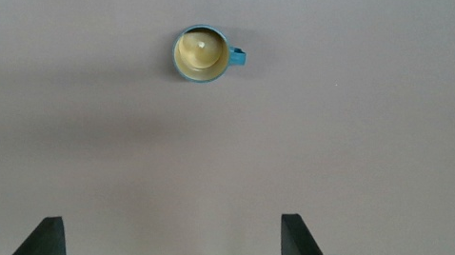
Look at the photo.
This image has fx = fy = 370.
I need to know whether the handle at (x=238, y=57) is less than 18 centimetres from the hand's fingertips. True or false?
false
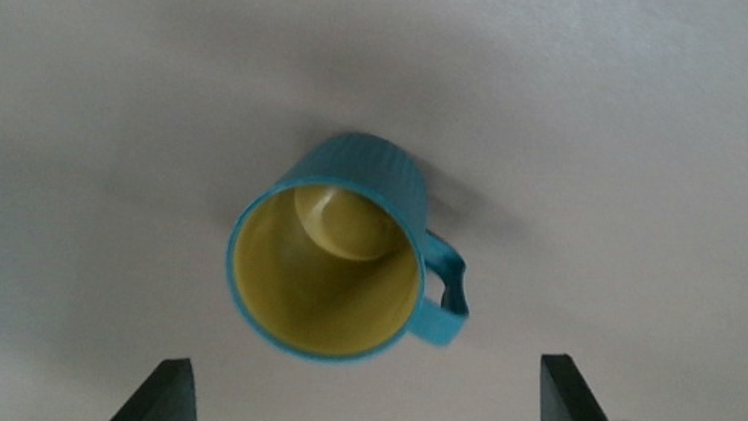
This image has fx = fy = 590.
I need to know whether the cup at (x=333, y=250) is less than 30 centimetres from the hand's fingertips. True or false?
true
